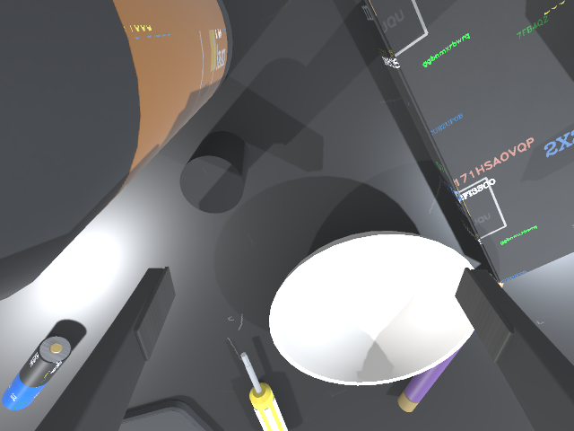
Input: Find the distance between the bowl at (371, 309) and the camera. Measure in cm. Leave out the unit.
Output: 19.6
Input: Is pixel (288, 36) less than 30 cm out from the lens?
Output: Yes.
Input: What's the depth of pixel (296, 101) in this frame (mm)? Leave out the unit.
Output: 138
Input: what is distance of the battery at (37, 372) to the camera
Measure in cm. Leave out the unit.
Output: 19.9
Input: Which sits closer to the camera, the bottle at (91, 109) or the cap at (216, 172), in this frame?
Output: bottle
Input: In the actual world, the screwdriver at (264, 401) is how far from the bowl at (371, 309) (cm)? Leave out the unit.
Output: 10.1
